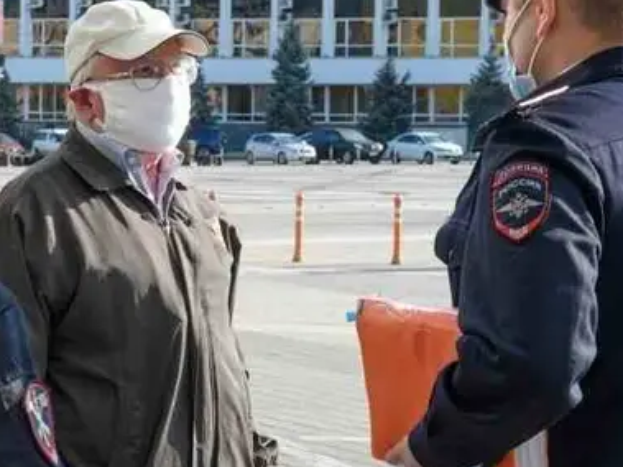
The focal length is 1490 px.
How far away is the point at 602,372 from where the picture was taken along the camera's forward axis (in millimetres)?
2434

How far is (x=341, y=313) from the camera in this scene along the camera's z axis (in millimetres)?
14005

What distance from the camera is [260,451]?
3.78m

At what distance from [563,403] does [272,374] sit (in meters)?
8.22

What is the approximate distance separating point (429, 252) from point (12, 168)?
34195 millimetres

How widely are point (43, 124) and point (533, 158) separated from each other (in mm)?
74650

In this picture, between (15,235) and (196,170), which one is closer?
(15,235)

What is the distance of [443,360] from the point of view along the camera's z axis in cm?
257

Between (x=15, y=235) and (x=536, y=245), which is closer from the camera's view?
(x=536, y=245)

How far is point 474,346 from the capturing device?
237 cm

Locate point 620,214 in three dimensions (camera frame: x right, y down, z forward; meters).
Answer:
(0.49, -0.03, 2.40)

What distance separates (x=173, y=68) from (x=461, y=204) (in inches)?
50.2

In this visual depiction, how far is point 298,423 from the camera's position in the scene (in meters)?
8.75

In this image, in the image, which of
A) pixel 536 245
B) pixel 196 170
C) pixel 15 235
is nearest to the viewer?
pixel 536 245

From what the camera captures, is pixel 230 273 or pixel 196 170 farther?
pixel 196 170

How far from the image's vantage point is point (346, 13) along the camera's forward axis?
74.7 metres

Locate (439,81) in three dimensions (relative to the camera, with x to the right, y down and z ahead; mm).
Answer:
(6290, -7489, 74167)

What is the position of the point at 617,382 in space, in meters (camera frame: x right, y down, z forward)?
(0.49, 0.24, 2.44)

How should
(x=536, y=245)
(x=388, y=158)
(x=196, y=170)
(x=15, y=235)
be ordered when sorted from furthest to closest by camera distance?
(x=388, y=158) → (x=196, y=170) → (x=15, y=235) → (x=536, y=245)

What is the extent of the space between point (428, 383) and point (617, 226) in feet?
1.45

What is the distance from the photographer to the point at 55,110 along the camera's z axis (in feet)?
247

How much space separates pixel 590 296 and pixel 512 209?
180 millimetres

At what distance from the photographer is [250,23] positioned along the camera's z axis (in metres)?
74.9
